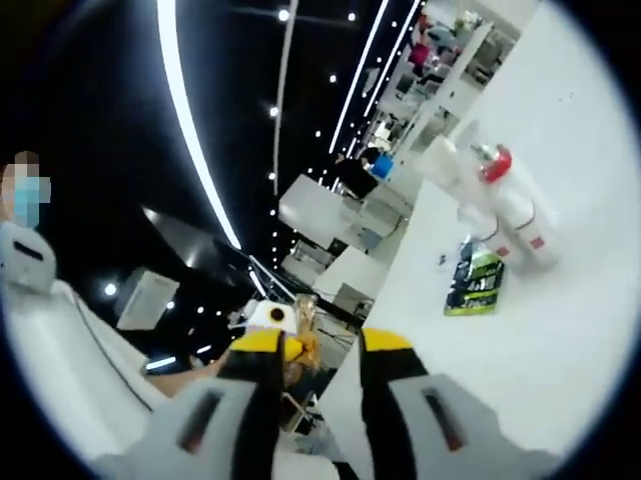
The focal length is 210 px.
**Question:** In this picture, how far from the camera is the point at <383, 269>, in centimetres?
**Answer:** 216 centimetres.

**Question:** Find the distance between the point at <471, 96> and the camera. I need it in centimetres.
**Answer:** 126 centimetres.

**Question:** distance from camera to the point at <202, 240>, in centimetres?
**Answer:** 64 centimetres.

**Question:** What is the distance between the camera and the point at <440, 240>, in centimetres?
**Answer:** 44 centimetres.

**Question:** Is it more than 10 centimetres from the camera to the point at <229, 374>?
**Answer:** No.

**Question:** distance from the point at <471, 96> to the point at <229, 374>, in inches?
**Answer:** 93 inches.

